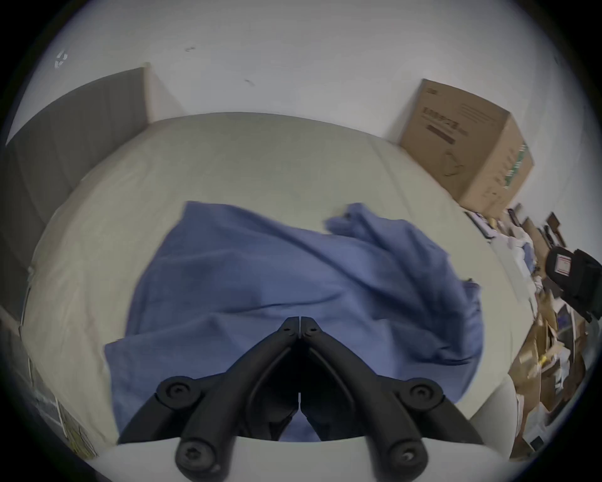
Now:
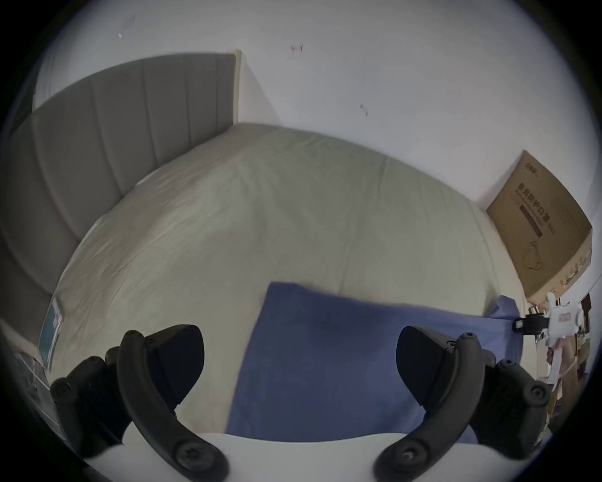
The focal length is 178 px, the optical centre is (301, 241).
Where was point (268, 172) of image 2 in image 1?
[163, 144]
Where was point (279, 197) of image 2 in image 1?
[164, 153]
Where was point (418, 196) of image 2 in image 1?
[293, 131]
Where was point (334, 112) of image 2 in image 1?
[225, 92]
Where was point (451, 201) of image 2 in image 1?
[340, 133]
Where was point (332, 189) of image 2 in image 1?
[205, 139]
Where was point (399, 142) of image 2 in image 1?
[286, 100]
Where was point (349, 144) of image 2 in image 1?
[241, 113]
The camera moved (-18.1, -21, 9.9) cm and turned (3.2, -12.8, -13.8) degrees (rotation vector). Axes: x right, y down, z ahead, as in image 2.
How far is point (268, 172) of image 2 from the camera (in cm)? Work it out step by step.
Match in image 1: (163, 144)
Lens distortion: too large to triangulate
Depth by eye ~ 40.6 cm
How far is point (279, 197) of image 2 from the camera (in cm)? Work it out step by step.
Match in image 1: (164, 153)
Lens distortion: too large to triangulate
Depth by eye ~ 34.8 cm
